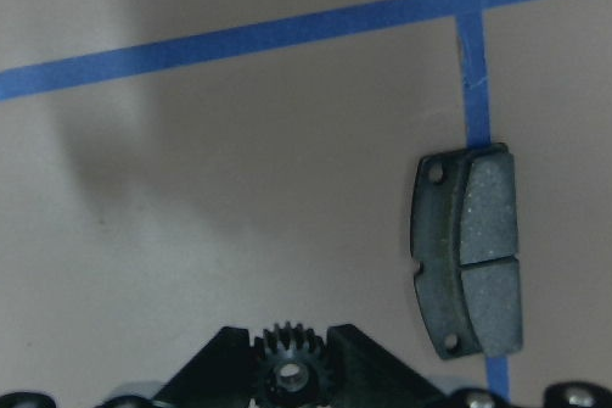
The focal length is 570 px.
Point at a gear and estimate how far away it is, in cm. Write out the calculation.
Location: (293, 372)
Edges: (256, 371), (333, 373)
Span in the image = √((333 - 256)² + (373 - 371)²) = 77 px
Real span ≈ 1.9 cm
Distance = focal length × real span / span in the image = 570 × 1.9 / 77 = 14.1 cm
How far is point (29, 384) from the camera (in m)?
0.21
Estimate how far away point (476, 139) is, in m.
0.21
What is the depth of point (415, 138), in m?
0.20
